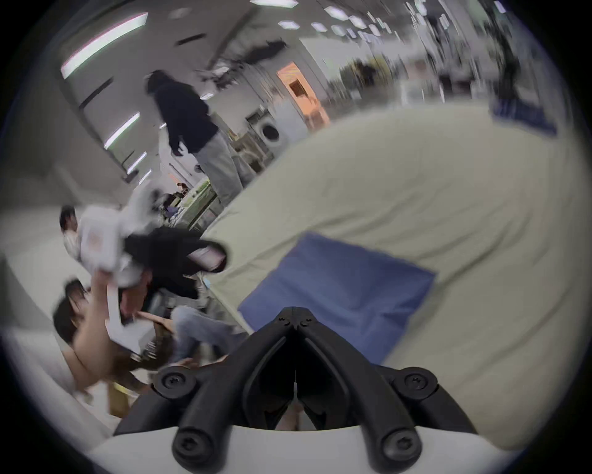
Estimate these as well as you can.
the point at (324, 161) camera depth: 583 millimetres.
depth at the point at (160, 285): 1071 millimetres.
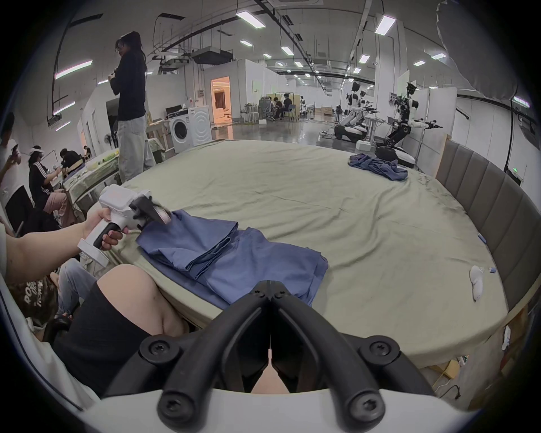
the point at (247, 111) camera depth: 5987 millimetres.
depth at the point at (345, 323): 207 millimetres.
